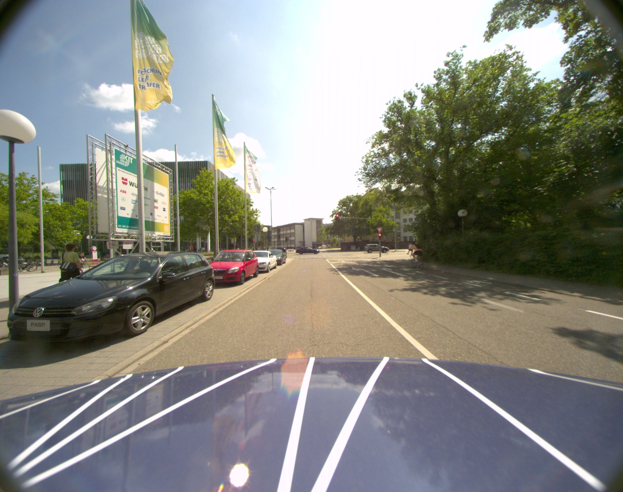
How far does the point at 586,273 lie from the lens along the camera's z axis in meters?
7.85

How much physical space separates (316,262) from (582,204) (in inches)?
725

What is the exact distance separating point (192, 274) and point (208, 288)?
684 mm

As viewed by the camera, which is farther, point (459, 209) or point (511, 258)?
point (459, 209)

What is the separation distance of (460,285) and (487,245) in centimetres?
530

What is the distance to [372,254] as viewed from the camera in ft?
119

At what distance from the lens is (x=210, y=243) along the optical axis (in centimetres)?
6683

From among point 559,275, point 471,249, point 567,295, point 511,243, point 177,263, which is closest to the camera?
point 177,263

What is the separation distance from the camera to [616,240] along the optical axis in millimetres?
7064

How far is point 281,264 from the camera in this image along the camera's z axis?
63.8ft

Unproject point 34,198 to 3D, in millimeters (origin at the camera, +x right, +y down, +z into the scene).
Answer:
(-39580, -7160, 31081)

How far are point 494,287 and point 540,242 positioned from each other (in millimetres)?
3327

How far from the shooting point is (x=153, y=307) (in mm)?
4284

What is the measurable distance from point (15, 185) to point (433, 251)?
52935 mm

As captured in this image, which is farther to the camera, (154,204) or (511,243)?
(511,243)

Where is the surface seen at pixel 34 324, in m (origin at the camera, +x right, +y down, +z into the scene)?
(-3.97, 1.09, 3.12)

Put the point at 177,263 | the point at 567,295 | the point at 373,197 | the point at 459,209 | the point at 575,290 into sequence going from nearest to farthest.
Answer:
the point at 177,263, the point at 567,295, the point at 575,290, the point at 459,209, the point at 373,197

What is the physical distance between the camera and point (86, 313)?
339 centimetres

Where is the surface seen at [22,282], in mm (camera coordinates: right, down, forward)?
(-16783, 1949, 12648)

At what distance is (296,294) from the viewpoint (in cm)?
787

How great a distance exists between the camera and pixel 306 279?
11.4 meters

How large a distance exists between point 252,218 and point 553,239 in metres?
29.6

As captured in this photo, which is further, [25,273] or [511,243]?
[25,273]
